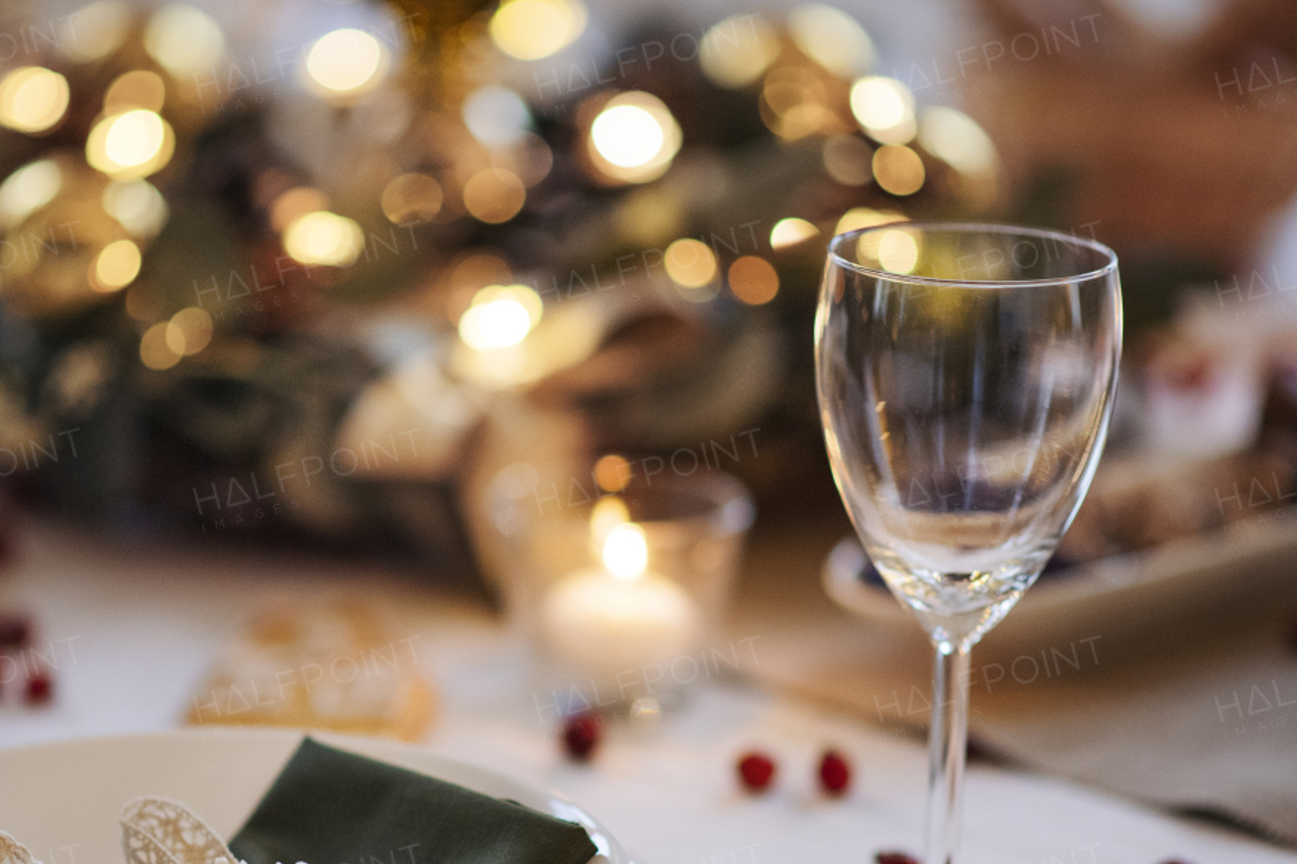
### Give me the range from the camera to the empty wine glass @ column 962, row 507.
632 millimetres.

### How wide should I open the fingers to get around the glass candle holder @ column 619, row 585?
79 millimetres.

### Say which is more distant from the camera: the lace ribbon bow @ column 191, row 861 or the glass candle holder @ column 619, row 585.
The glass candle holder.

